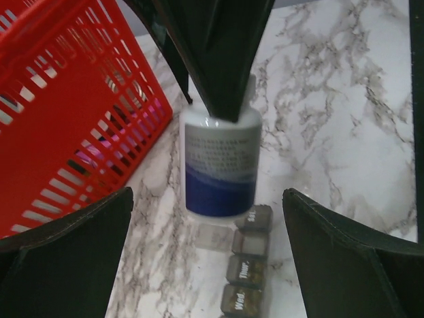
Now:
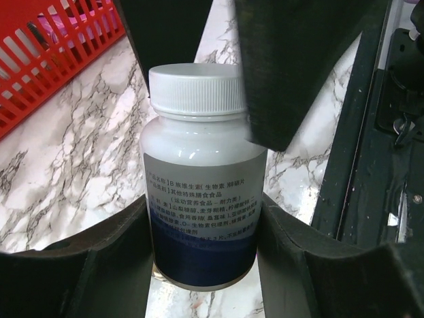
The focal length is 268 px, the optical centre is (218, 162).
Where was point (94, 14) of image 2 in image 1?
[124, 131]
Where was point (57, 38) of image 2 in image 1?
[96, 163]
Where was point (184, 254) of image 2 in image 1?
moved
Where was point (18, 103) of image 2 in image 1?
hidden
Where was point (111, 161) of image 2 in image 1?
[159, 273]
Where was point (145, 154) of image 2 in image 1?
moved
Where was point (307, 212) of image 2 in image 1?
hidden
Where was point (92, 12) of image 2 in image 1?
[124, 129]
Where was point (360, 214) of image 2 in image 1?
out of view
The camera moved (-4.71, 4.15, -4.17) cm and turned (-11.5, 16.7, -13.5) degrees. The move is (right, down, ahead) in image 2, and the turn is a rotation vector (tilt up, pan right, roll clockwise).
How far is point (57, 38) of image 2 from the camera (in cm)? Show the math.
Match in image 1: (96, 163)
Lens distortion: small
Corrected for the turn = (96, 163) rotated by (11.5, -16.7, 13.5) degrees = (-11, 56)
Disparity in x = -11 - 57 = -68 px
Pixels from centre = -11 - 218 = -229 px
Depth = (focal length * move right - pixels from centre * move ahead) / disparity = (268 * (-4.71) - (-229) * (-4.17)) / (-68) = (-1262.28 - 954.93) / (-68) = -2217.21 / (-68) = 32.6 cm
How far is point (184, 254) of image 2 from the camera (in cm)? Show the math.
Match in image 1: it moved, so can't triangulate
Depth: about 10.1 cm
